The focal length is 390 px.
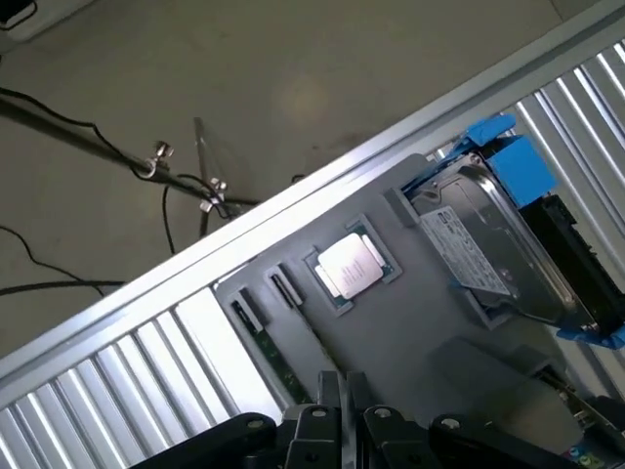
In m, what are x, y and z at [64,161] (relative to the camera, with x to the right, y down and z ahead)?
(-0.760, -0.238, 1.172)

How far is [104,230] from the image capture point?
115.1 cm

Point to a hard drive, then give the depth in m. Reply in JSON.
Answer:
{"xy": [489, 259], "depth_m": 0.210}

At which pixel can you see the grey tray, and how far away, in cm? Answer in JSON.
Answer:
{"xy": [430, 333], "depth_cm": 30.9}

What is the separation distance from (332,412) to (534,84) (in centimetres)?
33.7

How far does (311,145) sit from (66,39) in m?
0.857

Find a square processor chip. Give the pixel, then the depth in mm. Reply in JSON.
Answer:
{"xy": [351, 265], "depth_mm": 300}

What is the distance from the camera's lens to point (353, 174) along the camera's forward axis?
327mm

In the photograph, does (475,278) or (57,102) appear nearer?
(475,278)

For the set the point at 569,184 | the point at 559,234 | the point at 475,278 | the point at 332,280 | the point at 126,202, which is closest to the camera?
the point at 559,234

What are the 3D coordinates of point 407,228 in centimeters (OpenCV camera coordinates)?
(7.8, -0.9, 31.3)

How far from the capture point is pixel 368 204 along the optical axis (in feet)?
1.035

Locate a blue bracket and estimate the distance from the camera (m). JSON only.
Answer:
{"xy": [518, 161], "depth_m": 0.163}

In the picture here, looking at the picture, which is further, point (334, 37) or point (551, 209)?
point (334, 37)

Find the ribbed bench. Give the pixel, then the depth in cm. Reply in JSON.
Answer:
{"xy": [117, 390], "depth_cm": 32.2}

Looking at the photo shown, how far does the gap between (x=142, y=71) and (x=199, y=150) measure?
31.2 centimetres

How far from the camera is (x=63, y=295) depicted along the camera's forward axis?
3.749 feet

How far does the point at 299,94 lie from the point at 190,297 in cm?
98.5

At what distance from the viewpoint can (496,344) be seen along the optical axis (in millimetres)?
306

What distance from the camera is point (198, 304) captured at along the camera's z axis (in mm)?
324

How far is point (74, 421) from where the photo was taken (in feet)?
1.051

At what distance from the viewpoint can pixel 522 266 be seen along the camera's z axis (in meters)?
0.181
